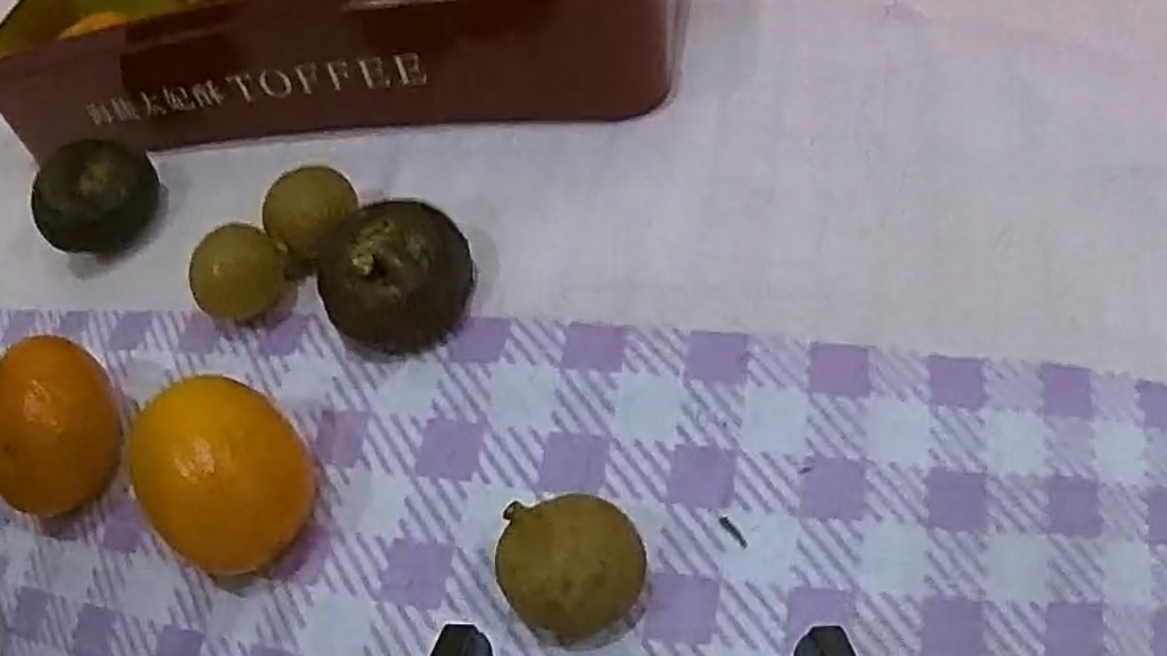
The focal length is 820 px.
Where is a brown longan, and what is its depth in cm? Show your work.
Position in the image: (570, 566)
Endpoints: (496, 581), (646, 557)
Span in pixels = √((646 - 496)² + (581 - 557)²) = 152 px
Actual span ≈ 2.6 cm
Distance from the camera = focal length · actual span / span in pixels = 820 · 2.6 / 152 = 14.0 cm
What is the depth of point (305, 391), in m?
0.173
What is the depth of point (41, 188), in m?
0.179
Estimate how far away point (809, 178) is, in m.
0.189
